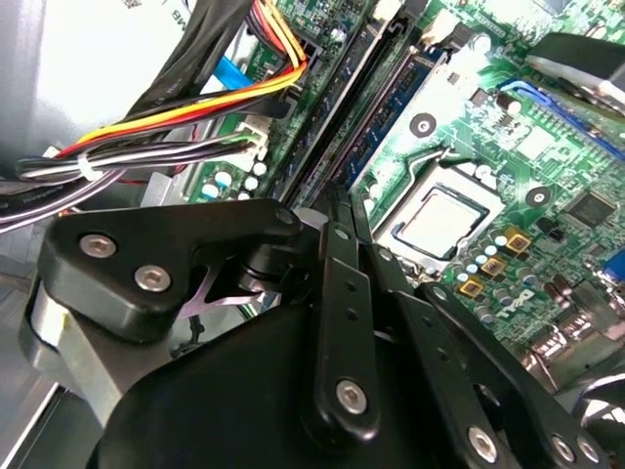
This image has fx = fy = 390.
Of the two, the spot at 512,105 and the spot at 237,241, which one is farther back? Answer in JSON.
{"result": "spot at 512,105"}
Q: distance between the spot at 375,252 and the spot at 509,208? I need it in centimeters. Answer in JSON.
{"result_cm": 11.0}
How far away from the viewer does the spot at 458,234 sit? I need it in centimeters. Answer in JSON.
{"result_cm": 20.3}
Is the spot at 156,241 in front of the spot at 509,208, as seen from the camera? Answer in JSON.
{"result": true}
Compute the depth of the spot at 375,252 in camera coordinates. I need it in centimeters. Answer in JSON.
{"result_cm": 13.0}
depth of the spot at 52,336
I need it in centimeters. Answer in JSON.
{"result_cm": 7.6}
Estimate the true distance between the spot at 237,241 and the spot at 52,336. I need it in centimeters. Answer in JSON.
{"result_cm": 4.6}
